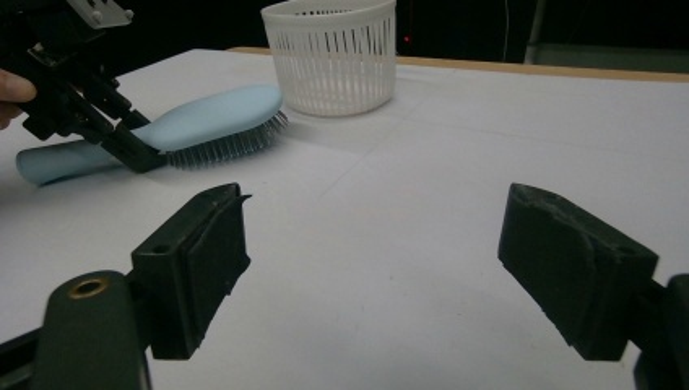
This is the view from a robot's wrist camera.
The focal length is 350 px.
Estimate depth: the surface at <662, 95>. Measure in inches.
12.4 inches
camera to the surface at <28, 17> distance pls
Measure in inches.
8.9 inches
What distance separates the surface at <662, 95> from the surface at <493, 104>, in inches?
5.7 inches
Looking at this photo, is the surface at <493, 104> farther from the camera than the surface at <418, 268>? (yes/no)
yes
Depth estimate for the surface at <452, 25>, please. Measure in inches.
59.8 inches
What's the z-distance of the surface at <130, 112> from the camera, in inches?
12.2 inches
Please give distance of the surface at <28, 17> from the surface at <418, 268>. Measure in inches.
11.4 inches
So how far is the surface at <452, 25> from the surface at <307, 93>, in inches?
56.3 inches
